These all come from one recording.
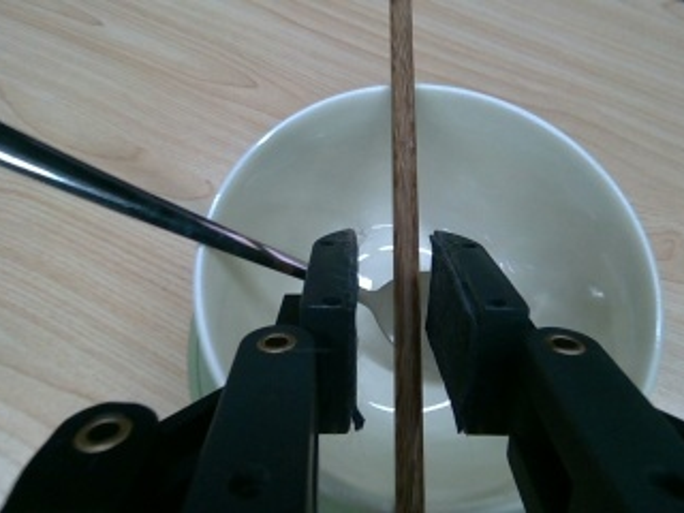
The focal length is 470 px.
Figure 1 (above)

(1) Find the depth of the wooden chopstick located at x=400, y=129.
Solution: 11.9 cm.
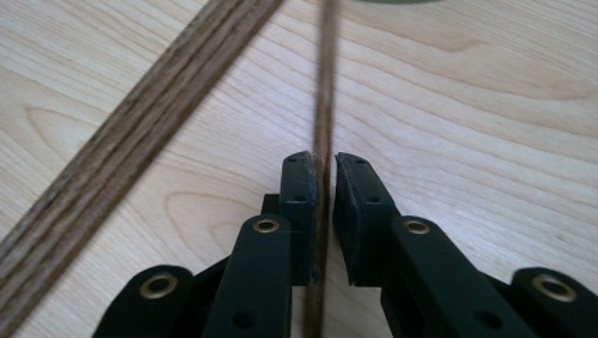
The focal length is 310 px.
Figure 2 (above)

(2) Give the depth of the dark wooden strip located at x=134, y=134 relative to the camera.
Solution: 11.9 cm.
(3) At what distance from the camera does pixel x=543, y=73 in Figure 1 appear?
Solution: 24.2 cm.
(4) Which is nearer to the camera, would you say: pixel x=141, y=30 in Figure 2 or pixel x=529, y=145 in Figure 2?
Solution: Pixel x=529, y=145 in Figure 2.
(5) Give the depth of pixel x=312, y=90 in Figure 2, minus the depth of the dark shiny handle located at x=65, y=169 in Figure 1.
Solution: 2.5 cm.
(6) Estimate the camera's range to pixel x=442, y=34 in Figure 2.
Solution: 14.0 cm.
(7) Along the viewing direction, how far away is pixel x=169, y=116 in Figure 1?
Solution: 23.2 cm.
